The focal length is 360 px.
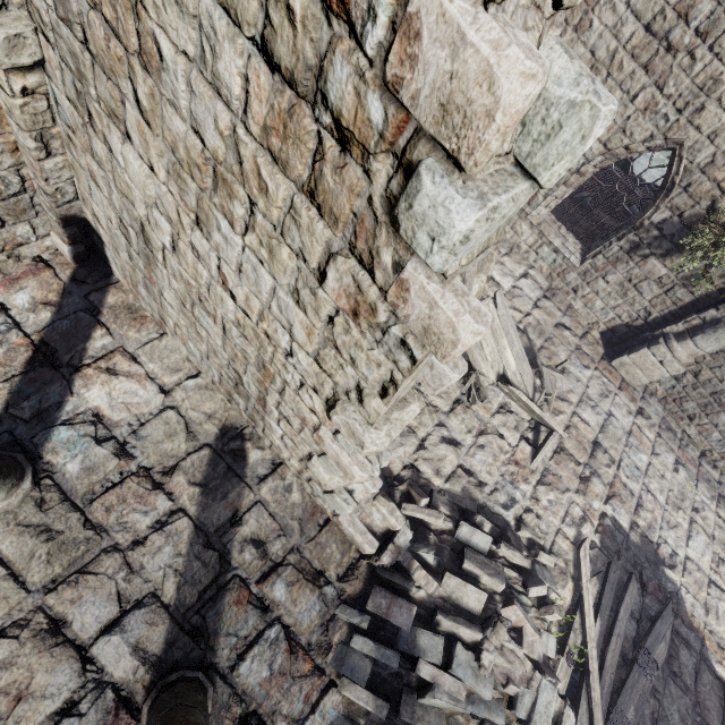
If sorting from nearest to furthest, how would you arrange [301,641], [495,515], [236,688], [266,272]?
[266,272] → [236,688] → [301,641] → [495,515]

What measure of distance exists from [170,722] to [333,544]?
275 cm

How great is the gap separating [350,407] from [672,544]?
1016 cm

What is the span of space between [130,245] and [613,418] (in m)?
11.3

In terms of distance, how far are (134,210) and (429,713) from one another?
729 cm

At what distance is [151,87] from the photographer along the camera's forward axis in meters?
2.62

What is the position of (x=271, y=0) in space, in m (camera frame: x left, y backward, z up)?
(0.42, -1.67, 1.67)

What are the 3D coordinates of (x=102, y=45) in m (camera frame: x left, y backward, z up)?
(1.97, -2.75, 2.40)

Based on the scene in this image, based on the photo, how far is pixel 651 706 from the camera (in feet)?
22.1

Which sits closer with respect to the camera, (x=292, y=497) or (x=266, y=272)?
(x=266, y=272)

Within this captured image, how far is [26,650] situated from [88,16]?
6.13 m

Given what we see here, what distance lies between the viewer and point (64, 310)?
5469 mm

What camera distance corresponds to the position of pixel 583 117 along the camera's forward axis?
1.47m

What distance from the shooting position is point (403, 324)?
220 cm

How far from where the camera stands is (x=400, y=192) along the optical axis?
1.74 m

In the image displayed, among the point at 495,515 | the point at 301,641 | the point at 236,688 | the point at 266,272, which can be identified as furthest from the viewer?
the point at 495,515

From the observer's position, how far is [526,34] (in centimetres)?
136

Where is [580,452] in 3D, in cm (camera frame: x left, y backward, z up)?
(-522, -867, -215)

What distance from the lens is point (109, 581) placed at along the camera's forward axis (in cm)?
450

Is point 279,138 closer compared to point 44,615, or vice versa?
point 279,138

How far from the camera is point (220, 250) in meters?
3.19

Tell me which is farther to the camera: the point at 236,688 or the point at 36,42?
the point at 236,688

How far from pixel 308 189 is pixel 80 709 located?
590 centimetres
